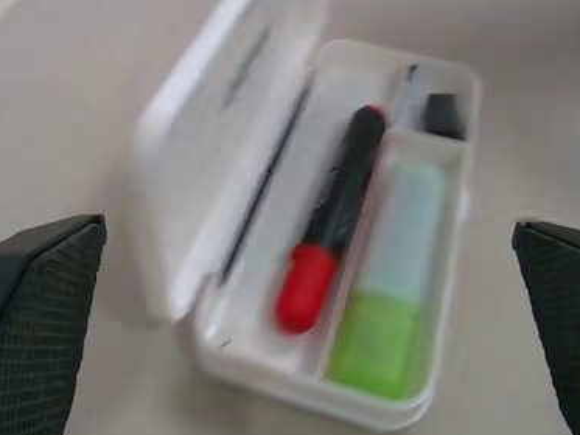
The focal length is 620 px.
1. Depth check: which is nearer the camera, point (x=566, y=409) or point (x=358, y=257)?
point (x=566, y=409)
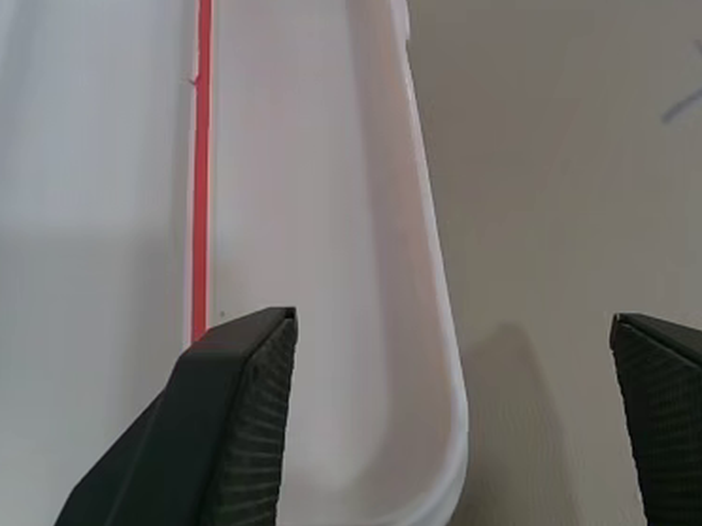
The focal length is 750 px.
2. Depth check: which is nearer the camera, point (x=85, y=174) or point (x=668, y=374)?
point (x=668, y=374)
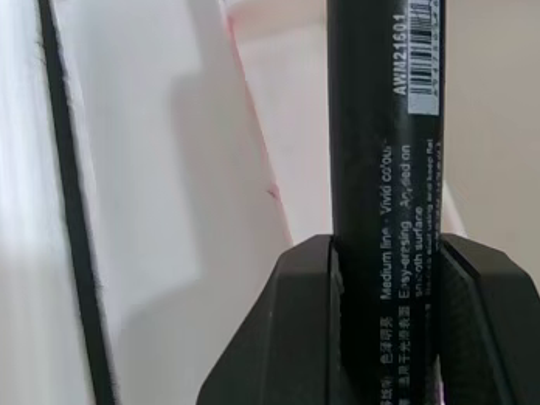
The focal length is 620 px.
3. Depth check: which is nearer the camera, point (x=200, y=129) or point (x=315, y=270)?
point (x=315, y=270)
